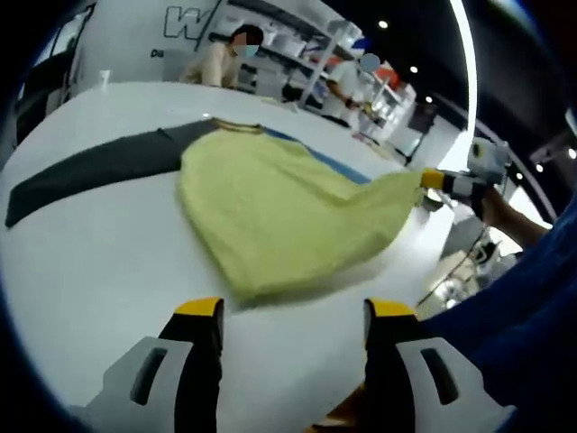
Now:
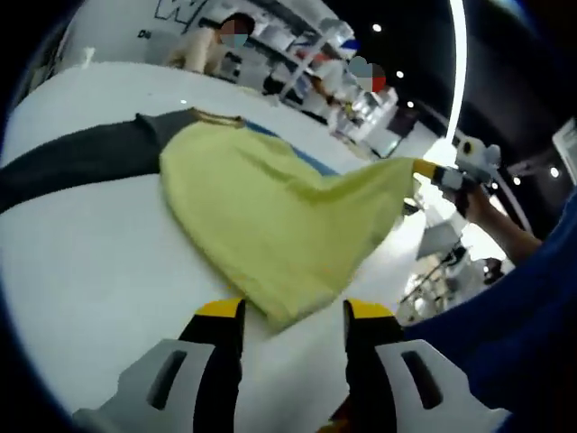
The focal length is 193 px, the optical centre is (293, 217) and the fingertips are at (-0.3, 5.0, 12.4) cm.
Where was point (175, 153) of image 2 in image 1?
[193, 159]
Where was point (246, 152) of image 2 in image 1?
[264, 156]
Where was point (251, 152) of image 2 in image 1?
[269, 156]
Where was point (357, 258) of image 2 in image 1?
[367, 257]
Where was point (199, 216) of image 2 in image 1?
[212, 217]
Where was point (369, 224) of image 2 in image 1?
[379, 227]
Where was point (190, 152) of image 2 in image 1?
[208, 158]
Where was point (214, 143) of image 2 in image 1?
[232, 149]
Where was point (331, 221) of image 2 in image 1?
[344, 221]
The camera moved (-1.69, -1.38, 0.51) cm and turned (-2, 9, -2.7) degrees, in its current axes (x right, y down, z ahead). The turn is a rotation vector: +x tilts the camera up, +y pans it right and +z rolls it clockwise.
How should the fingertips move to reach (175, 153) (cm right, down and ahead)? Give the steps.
Match in image 1: (193, 159)
Lens distortion: too large to triangulate
Depth by eye ≈ 20.1 cm
Right of the camera ≈ -14.9 cm
Down from the camera ≈ -8.0 cm
From the fingertips = (right, down, depth) - fingertips = (-14.9, -8.0, 20.1) - (-0.3, 5.0, 12.4) = (-14.6, -13.0, 7.7) cm
Between the fingers? no
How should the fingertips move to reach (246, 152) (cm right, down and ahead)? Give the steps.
Match in image 1: (264, 156)
Lens distortion: too large to triangulate
Depth by eye ≈ 30.9 cm
Right of the camera ≈ -7.9 cm
Down from the camera ≈ -11.0 cm
From the fingertips = (right, down, depth) - fingertips = (-7.9, -11.0, 30.9) - (-0.3, 5.0, 12.4) = (-7.6, -16.0, 18.5) cm
Between the fingers? no
